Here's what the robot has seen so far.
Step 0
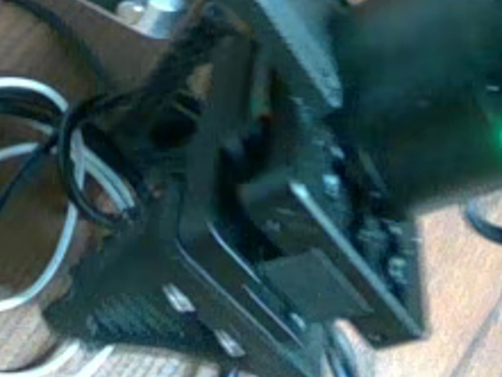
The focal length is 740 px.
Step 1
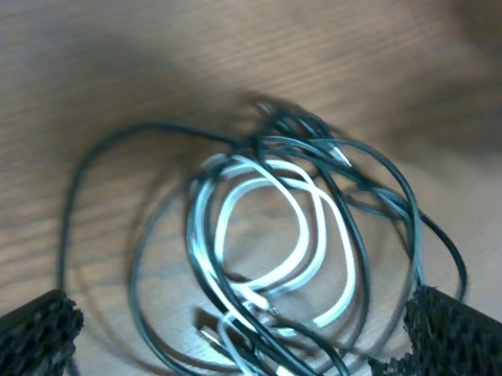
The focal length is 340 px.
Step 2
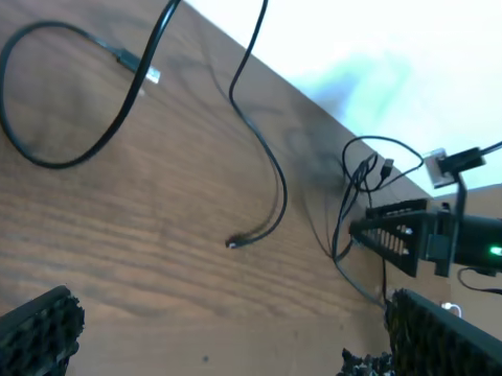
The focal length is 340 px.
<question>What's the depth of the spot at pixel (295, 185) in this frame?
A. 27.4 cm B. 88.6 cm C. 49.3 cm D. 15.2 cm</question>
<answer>C</answer>
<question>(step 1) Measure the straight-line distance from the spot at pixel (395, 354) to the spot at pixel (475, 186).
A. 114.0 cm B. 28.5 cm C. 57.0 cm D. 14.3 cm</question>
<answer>D</answer>
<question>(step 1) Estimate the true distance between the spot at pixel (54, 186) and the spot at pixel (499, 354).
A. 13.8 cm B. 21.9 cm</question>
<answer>B</answer>
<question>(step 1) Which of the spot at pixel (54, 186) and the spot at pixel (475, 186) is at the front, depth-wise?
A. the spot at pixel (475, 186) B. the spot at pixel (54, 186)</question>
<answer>B</answer>
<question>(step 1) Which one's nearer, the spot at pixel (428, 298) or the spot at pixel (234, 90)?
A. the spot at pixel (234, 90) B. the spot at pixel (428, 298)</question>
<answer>B</answer>
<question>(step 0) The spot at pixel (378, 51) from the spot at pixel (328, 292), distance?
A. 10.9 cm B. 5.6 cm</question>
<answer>B</answer>
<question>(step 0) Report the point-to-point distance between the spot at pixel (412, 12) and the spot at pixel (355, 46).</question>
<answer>1.5 cm.</answer>
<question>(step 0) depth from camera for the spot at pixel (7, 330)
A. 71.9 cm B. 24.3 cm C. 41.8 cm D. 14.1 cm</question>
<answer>B</answer>
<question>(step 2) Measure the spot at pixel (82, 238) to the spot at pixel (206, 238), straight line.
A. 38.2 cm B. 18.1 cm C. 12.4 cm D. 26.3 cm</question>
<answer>C</answer>
